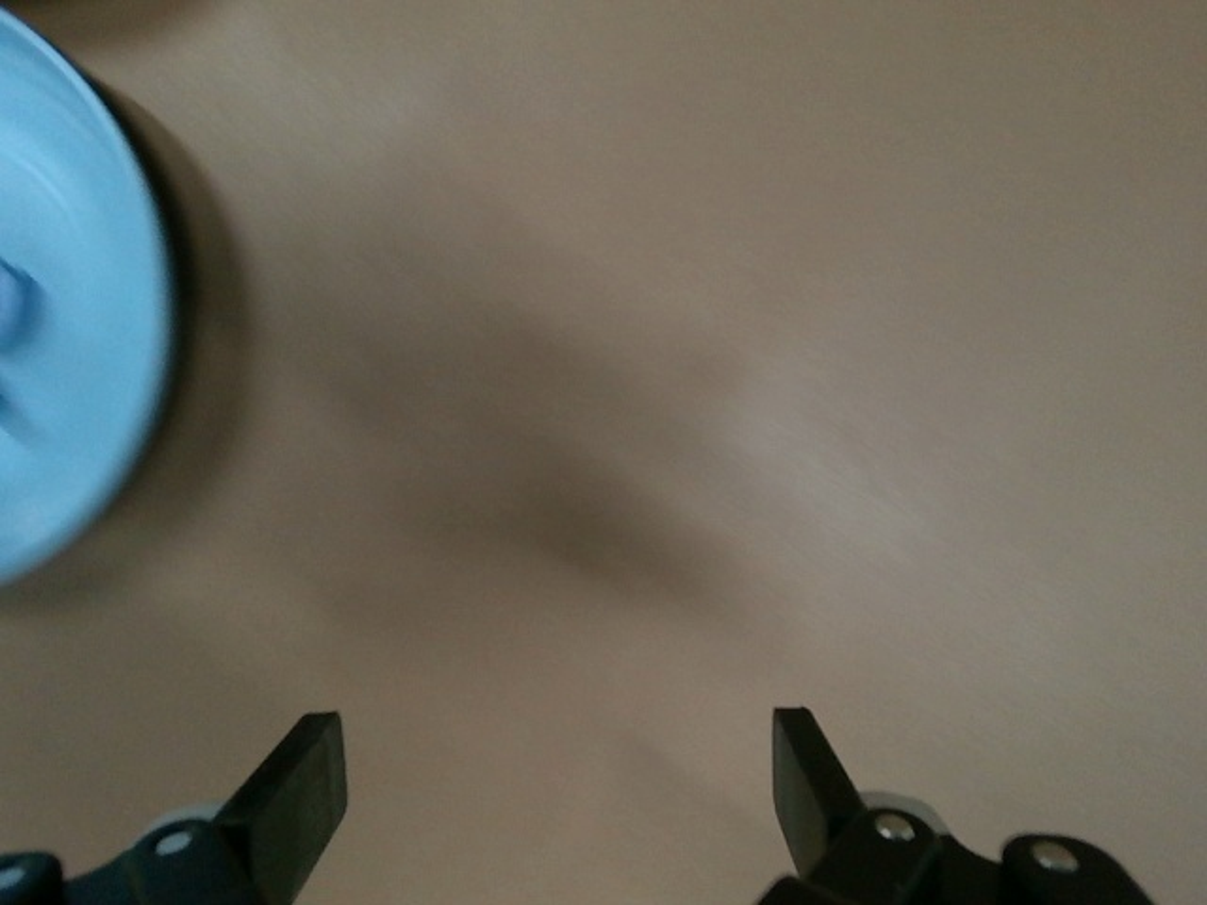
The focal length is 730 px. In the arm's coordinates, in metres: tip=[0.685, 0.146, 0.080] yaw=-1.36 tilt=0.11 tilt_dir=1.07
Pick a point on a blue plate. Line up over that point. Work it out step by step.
Blue plate: pixel (85, 259)
Spot straight below the gripper: (593, 621)
Gap right in the image ~ -0.171 m
Gap up in the image ~ 0.125 m
Image right, in the arm's axes = (cos(yaw), sin(yaw)) = (cos(-1.36), sin(-1.36)) = (0.209, -0.978)
Image up, in the arm's axes = (-sin(yaw), cos(yaw)) = (0.978, 0.209)
Move = gap right * image right + gap up * image up = -0.171 * (0.209, -0.978) + 0.125 * (0.978, 0.209) = (0.087, 0.193) m
Target = tip + move = (0.685, 0.146) + (0.087, 0.193) = (0.772, 0.339) m
Distance to move = sqrt(0.087**2 + 0.193**2) = 0.212 m
Lined up before moving (within 0.02 m)? 0.212 >= 0.02, so no
